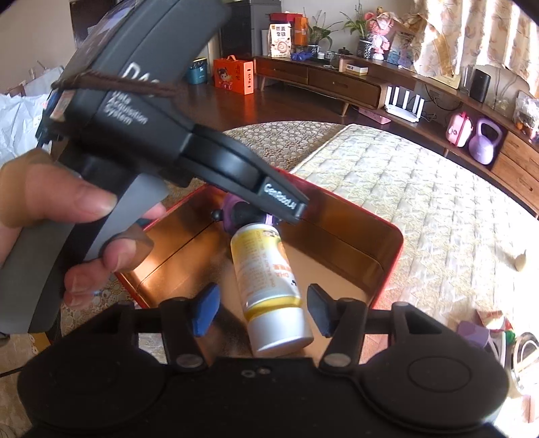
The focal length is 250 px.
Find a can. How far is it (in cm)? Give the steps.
Location: (269, 286)
Edge pixels: (240, 297), (295, 281)
Span in the image = sqrt((295 - 240)**2 + (297 - 281)**2) = 57 px
True span ~ 4.4 cm
Distance = focal length * true span / span in the image = 250 * 4.4 / 57 = 19.3 cm
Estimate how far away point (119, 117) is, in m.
0.069
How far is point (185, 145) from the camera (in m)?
0.093
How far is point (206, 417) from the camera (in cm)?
3.8
